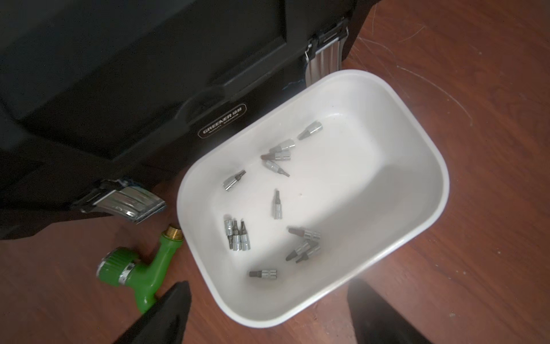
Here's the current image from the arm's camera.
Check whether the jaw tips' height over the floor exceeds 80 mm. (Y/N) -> Y
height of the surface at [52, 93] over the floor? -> 170 mm
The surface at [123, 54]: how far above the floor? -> 167 mm
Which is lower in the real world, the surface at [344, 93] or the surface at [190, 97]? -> the surface at [344, 93]
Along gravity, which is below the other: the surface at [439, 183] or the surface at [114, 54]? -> the surface at [439, 183]
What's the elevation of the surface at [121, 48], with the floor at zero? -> 169 mm
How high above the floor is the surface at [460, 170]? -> 0 mm
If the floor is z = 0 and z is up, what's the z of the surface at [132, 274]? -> 27 mm
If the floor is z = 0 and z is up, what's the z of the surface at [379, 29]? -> 0 mm
